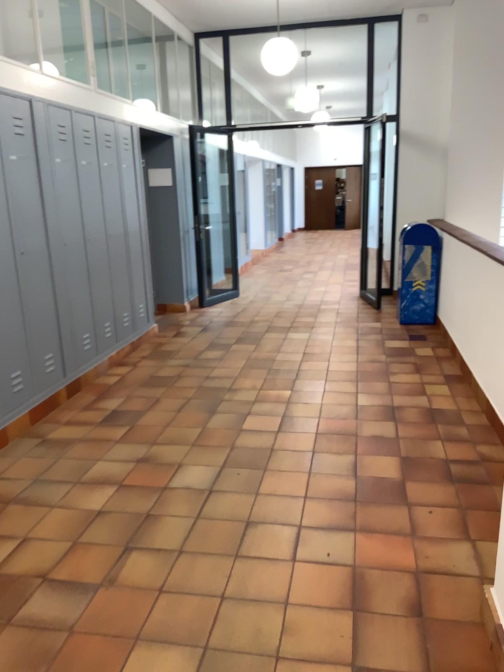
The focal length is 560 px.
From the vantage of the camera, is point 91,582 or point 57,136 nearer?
point 91,582

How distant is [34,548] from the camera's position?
97.2 inches

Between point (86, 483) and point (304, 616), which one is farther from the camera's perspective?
point (86, 483)

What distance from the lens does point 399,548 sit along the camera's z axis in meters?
2.39

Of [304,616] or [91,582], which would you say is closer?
[304,616]

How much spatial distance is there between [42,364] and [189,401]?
1.07m

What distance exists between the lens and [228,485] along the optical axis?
2961 mm

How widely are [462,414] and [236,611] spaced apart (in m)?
2.29

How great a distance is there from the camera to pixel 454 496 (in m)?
2.79

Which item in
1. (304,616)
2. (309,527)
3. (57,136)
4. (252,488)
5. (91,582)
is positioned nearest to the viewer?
(304,616)

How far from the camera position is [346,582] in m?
2.20

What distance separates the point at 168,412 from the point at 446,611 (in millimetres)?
2362

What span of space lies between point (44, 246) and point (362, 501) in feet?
8.90

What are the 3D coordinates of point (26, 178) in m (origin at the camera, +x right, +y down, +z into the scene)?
(-1.49, -0.99, 3.72)

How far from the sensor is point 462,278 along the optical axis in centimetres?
472

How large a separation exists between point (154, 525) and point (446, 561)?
1.29 meters

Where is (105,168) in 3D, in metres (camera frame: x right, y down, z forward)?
(-1.25, -1.37, 4.80)

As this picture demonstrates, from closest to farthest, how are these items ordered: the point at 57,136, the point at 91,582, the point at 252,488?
the point at 91,582 → the point at 252,488 → the point at 57,136

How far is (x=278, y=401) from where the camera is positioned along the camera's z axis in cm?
410

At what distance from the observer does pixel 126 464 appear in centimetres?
321

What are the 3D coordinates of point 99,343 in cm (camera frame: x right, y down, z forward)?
(-131, 13, 489)

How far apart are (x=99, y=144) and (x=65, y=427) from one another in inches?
94.9

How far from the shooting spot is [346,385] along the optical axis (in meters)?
4.36
